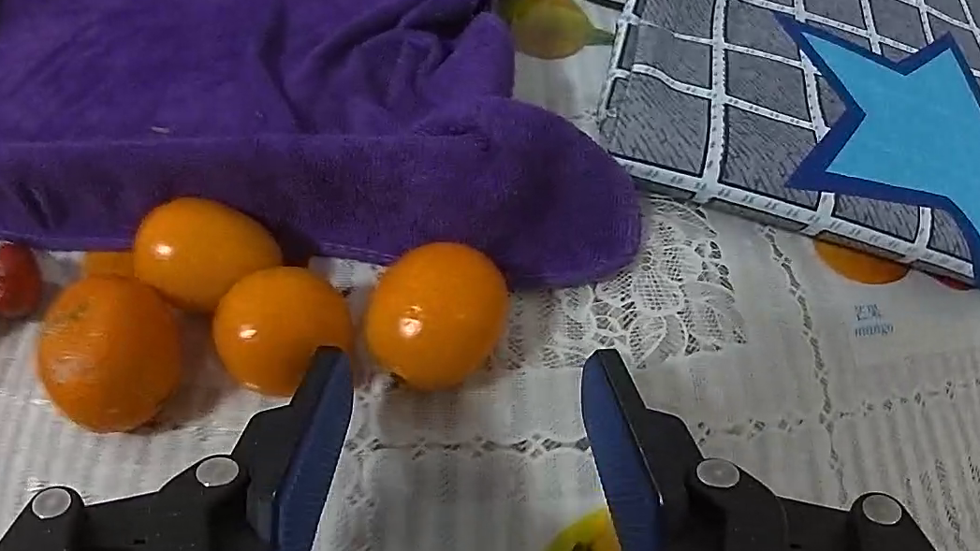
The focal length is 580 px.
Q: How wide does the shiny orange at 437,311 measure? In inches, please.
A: approximately 1.2 in
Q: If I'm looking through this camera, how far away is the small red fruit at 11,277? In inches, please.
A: approximately 5.4 in
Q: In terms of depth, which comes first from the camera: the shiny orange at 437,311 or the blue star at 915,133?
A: the shiny orange
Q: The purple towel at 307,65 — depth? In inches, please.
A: approximately 8.4 in
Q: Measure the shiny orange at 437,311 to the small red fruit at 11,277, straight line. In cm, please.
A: approximately 13.7 cm
